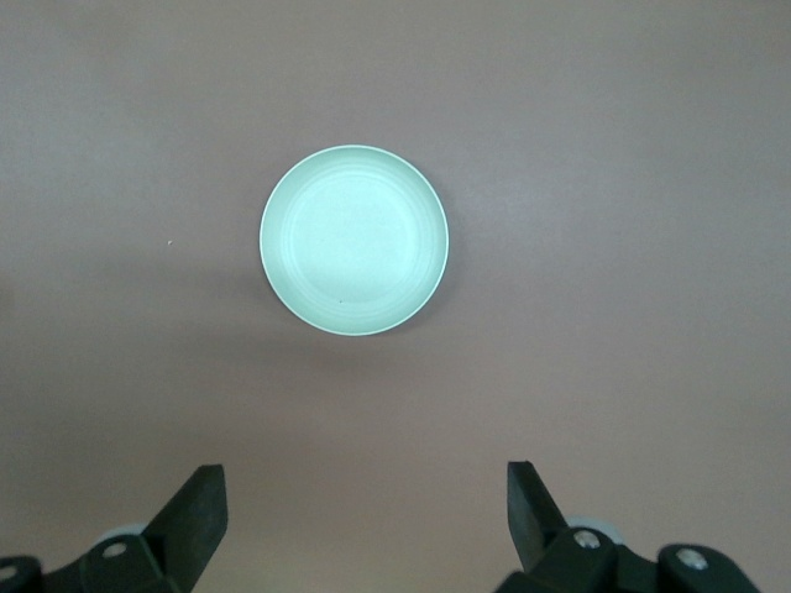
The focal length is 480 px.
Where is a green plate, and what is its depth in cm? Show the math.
Pixel: (352, 222)
Edge pixels: (354, 146), (354, 335)
Size in pixels = 335 - 146 = 189 px
Actual size ≈ 22.6 cm
Distance from the camera = focal length * actual size / size in pixels = 480 * 22.6 / 189 = 57.4 cm
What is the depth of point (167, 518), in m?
0.12
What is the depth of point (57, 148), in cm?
58.6
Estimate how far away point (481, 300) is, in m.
0.60
